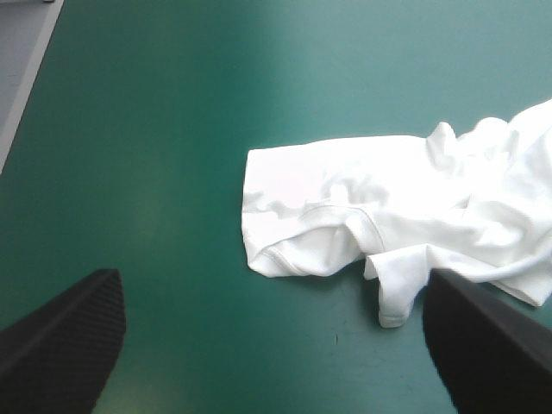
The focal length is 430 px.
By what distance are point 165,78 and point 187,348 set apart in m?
0.334

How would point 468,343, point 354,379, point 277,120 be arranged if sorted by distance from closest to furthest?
point 468,343
point 354,379
point 277,120

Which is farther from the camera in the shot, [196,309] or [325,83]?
[325,83]

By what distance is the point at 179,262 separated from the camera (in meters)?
0.407

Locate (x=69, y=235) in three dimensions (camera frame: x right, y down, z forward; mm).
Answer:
(-205, 51, 434)

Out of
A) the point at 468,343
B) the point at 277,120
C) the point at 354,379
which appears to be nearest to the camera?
the point at 468,343

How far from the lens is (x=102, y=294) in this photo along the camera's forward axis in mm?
105

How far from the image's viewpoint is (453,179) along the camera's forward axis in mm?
426

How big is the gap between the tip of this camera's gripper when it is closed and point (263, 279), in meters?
0.277

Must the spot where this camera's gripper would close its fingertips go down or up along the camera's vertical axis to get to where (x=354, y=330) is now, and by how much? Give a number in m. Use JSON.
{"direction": "down", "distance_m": 0.091}

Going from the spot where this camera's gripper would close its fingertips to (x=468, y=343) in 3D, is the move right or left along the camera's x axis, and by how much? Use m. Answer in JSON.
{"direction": "right", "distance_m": 0.042}

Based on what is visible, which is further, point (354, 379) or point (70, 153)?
point (70, 153)

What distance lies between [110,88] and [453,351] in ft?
1.736

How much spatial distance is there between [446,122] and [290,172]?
0.593ft

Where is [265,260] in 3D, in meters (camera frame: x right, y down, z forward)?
(-0.007, 0.071, 0.399)

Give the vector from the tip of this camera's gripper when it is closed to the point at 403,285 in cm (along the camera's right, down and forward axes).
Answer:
(10.6, 5.1, 23.4)

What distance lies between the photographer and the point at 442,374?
11.0 cm

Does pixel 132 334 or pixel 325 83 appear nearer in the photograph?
pixel 132 334

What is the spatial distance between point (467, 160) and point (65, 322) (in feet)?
1.393

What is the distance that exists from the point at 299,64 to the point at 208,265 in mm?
280

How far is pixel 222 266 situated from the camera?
0.402 m

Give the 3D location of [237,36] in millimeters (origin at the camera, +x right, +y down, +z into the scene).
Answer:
(-47, -200, 573)

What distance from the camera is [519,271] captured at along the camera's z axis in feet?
1.201

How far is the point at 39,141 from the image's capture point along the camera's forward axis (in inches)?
19.88

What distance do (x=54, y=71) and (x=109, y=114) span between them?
121mm

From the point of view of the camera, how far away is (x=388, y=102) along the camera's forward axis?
1.606 ft

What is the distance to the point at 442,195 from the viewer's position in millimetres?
417
